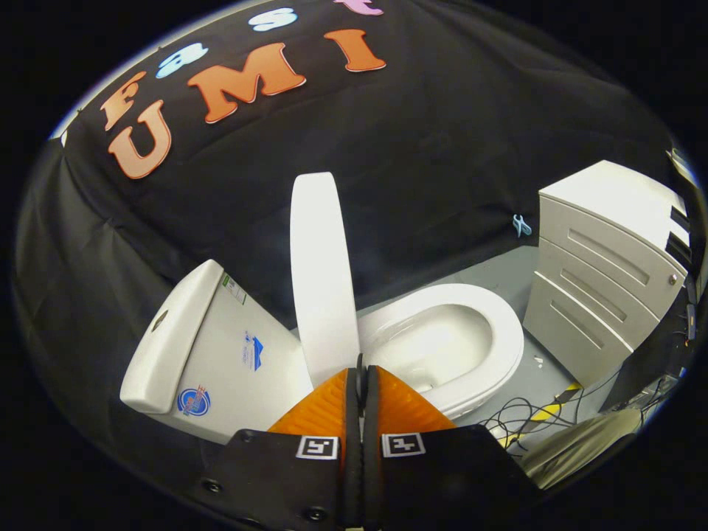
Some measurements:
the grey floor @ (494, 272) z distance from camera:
40.5in
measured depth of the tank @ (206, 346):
11.5in
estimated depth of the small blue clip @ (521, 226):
41.4in
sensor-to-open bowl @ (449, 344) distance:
22.3in
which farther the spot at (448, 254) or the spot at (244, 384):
the spot at (448, 254)
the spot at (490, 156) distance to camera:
33.8in
